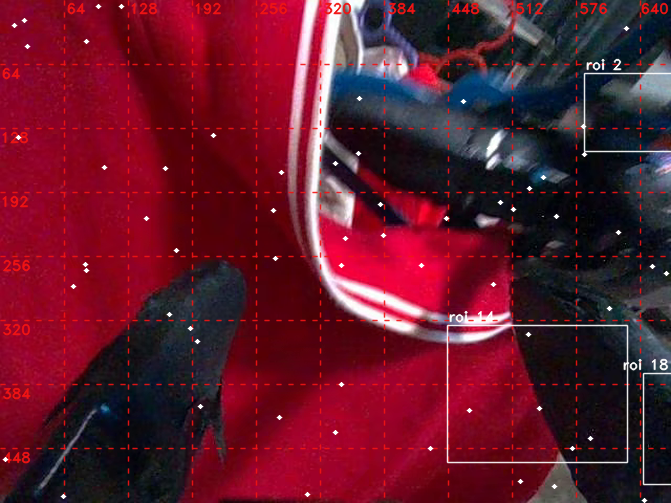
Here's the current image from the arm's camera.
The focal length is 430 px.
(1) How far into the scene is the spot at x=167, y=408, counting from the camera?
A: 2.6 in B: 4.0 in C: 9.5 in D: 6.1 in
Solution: A: 2.6 in
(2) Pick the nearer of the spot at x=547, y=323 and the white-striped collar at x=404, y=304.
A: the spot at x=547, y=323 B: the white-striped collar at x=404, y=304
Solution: A: the spot at x=547, y=323
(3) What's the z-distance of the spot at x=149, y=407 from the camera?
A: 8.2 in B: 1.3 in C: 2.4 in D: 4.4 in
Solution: C: 2.4 in
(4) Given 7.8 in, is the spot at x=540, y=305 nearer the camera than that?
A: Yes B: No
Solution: A: Yes
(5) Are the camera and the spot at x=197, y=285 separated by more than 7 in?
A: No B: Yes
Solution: A: No
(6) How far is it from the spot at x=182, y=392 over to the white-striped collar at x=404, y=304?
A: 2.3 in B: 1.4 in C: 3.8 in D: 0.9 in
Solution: C: 3.8 in
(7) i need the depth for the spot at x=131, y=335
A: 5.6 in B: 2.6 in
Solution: B: 2.6 in
